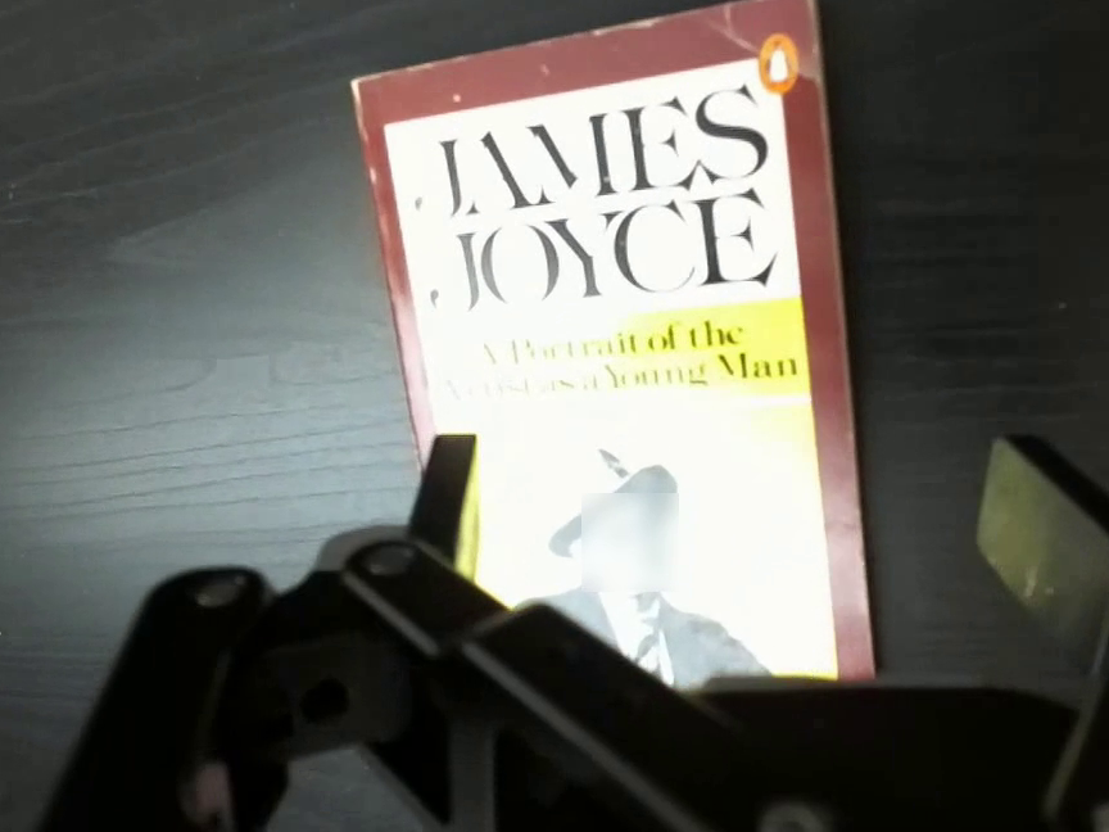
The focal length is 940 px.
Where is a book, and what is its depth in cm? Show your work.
Pixel: (600, 162)
Endpoints: (405, 383), (844, 331)
Span in pixels = √((844 − 405)² + (383 − 331)²) = 442 px
True span ≈ 10.9 cm
Depth = focal length × true span / span in pixels = 940 × 10.9 / 442 = 23.2 cm
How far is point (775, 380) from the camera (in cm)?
21.7
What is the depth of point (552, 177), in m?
0.222
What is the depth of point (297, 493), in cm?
26.5
